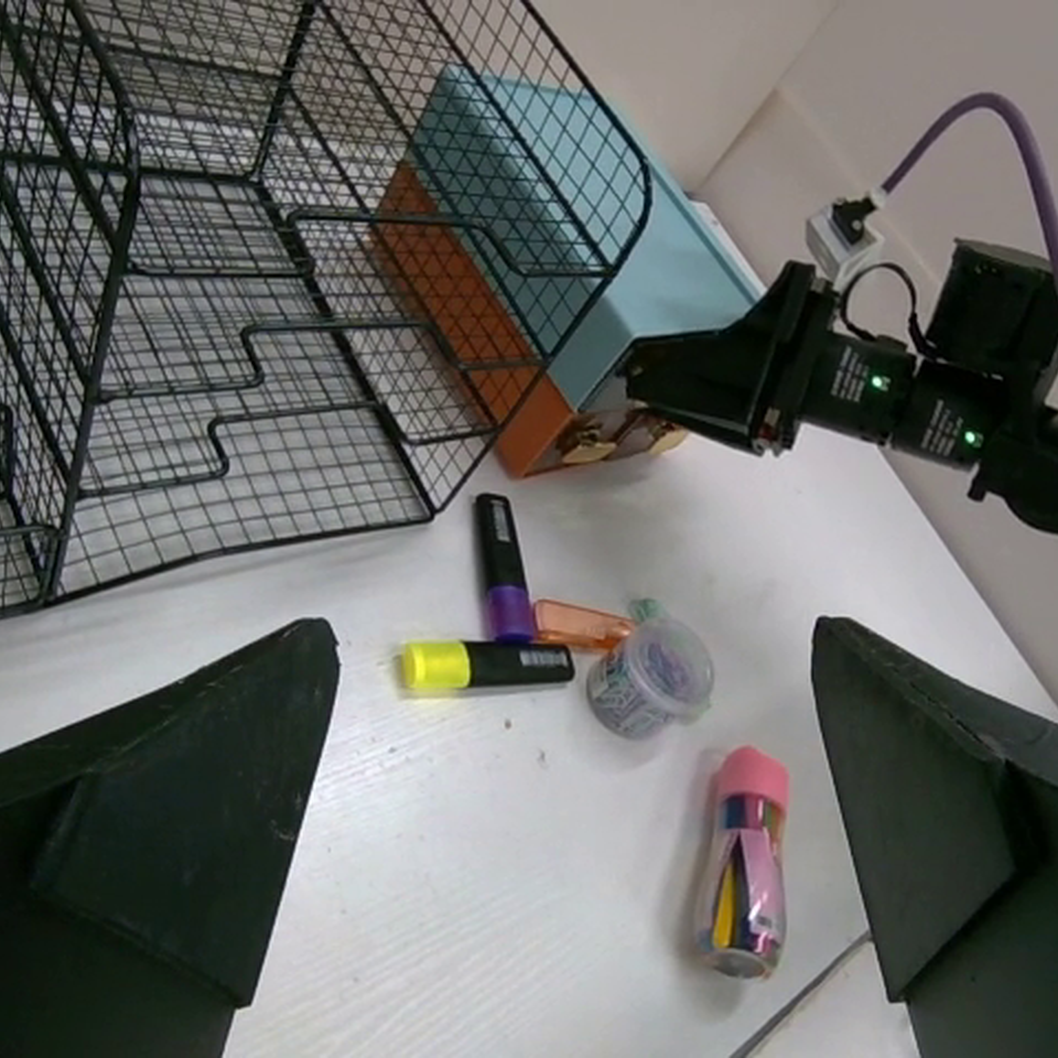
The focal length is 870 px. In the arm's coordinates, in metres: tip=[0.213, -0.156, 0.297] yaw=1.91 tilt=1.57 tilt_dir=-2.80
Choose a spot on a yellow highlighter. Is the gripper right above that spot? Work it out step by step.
Yellow highlighter: at (481, 662)
Where the gripper would land: (211, 979)
Offset right in the image ~ 0.097 m
Offset up in the image ~ 0.168 m
Image right, in the arm's axes = (cos(yaw), sin(yaw)) = (cos(1.91), sin(1.91)) = (-0.333, 0.943)
Image up, in the arm's axes = (-sin(yaw), cos(yaw)) = (-0.943, -0.333)
Move = offset right * image right + offset up * image up = 0.097 * (-0.333, 0.943) + 0.168 * (-0.943, -0.333) = (-0.191, 0.036) m
Target = tip + move = (0.213, -0.156) + (-0.191, 0.036) = (0.022, -0.120) m
Distance to move = sqrt((-0.191)**2 + 0.036**2) = 0.194 m
Lined up (within 0.02 m)? 0.194 >= 0.02, so no
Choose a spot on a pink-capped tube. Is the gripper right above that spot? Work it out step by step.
Pink-capped tube: at (743, 860)
Where the gripper would land: (211, 979)
Offset right in the image ~ 0.253 m
Offset up in the image ~ 0.080 m
Image right, in the arm's axes = (cos(yaw), sin(yaw)) = (cos(1.91), sin(1.91)) = (-0.333, 0.943)
Image up, in the arm's axes = (-sin(yaw), cos(yaw)) = (-0.943, -0.333)
Move = offset right * image right + offset up * image up = 0.253 * (-0.333, 0.943) + 0.080 * (-0.943, -0.333) = (-0.160, 0.212) m
Target = tip + move = (0.213, -0.156) + (-0.160, 0.212) = (0.053, 0.056) m
Distance to move = sqrt((-0.160)**2 + 0.212**2) = 0.266 m
Lined up (within 0.02 m)? 0.266 >= 0.02, so no
